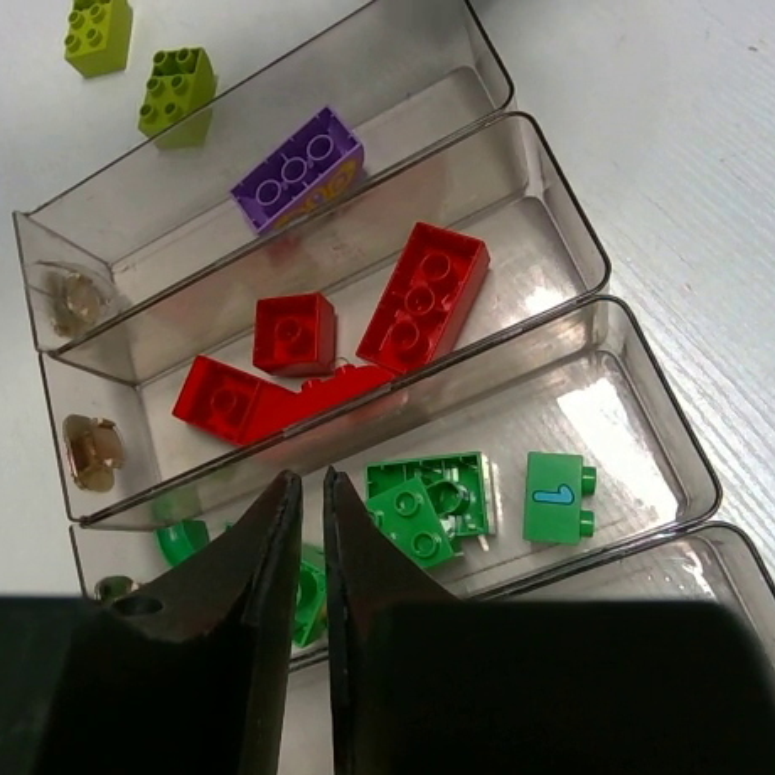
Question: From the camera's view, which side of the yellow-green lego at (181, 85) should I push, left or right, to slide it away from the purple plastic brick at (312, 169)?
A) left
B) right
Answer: B

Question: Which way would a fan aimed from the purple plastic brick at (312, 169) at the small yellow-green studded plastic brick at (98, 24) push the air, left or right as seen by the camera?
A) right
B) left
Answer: B

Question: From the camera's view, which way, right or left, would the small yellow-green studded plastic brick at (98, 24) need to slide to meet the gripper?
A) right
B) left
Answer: A

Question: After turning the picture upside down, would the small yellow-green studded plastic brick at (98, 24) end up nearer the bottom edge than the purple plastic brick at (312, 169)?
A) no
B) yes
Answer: B

